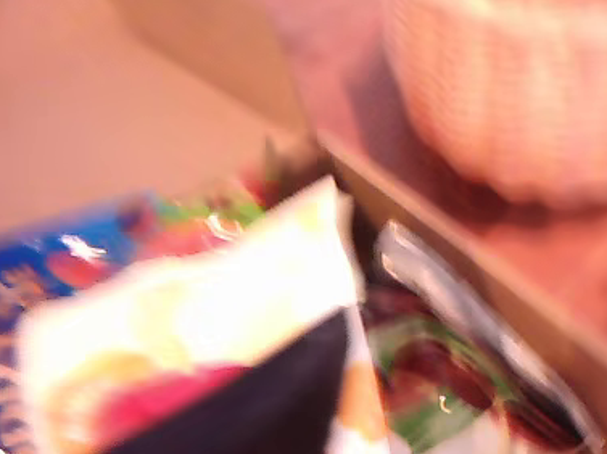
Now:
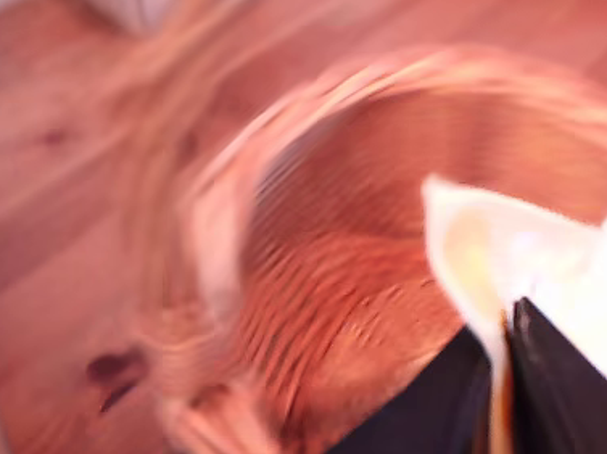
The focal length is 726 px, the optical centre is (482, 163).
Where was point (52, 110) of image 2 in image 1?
out of view
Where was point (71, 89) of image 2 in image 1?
out of view
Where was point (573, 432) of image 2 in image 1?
on the gripper
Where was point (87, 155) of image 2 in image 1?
out of view
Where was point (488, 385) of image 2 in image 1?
on the gripper
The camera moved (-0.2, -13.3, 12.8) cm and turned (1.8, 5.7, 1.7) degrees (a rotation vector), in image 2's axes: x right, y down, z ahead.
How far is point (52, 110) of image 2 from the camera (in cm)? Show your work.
Same point in image 1: out of view, so can't triangulate
Depth by eye ~ 44.7 cm
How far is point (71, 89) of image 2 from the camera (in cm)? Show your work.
Same point in image 1: out of view, so can't triangulate
Depth by eye ~ 46.1 cm
